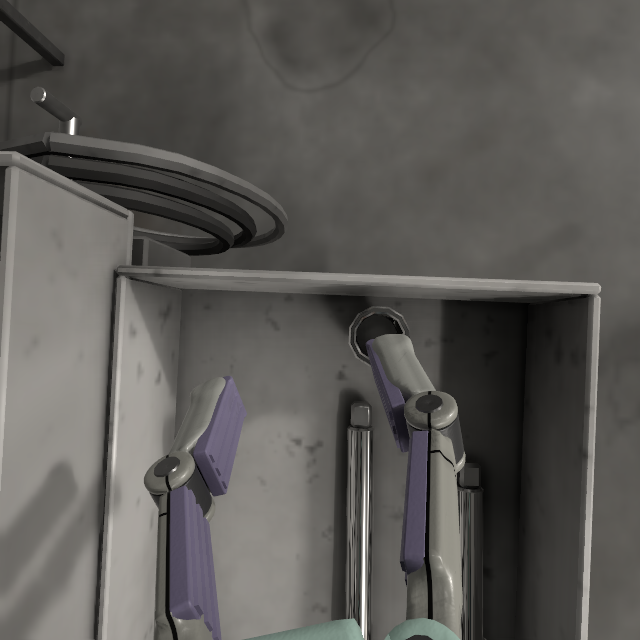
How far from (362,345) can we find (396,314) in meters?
0.03

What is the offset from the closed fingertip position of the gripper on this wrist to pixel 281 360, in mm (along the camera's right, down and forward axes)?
(-19, 1, 143)

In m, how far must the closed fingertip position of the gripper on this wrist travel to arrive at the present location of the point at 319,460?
0.15

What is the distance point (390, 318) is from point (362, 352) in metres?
0.02

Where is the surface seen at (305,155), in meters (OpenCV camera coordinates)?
(-0.033, -0.371, 0.986)

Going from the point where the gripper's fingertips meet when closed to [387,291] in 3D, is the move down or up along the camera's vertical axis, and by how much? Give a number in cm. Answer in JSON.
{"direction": "up", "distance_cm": 3.9}

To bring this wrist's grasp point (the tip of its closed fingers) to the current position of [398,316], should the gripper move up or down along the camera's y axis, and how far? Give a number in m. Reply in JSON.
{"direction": "up", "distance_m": 0.026}

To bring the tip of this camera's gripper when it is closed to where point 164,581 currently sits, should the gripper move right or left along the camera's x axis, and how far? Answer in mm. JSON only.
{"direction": "left", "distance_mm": 23}

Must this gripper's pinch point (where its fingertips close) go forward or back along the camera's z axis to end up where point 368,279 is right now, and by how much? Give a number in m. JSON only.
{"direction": "forward", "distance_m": 0.070}

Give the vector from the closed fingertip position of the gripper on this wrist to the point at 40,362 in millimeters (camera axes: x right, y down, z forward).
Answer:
(-100, -8, 36)

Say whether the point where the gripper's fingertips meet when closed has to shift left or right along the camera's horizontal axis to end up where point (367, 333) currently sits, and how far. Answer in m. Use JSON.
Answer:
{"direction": "right", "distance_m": 0.028}

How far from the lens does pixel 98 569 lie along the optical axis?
208mm

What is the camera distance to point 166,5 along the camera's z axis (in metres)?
1.02

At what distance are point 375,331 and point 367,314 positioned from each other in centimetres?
2.7

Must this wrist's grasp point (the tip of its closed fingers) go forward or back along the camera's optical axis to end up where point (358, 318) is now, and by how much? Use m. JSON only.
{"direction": "forward", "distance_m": 0.064}

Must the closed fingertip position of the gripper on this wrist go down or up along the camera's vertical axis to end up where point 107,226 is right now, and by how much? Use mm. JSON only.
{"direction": "up", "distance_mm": 68}

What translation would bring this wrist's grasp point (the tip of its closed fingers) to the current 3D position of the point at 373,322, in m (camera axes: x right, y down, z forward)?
(0.031, -0.023, 0.089)

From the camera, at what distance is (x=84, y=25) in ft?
3.39

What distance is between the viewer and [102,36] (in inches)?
40.56

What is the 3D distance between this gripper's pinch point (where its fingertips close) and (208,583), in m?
0.05
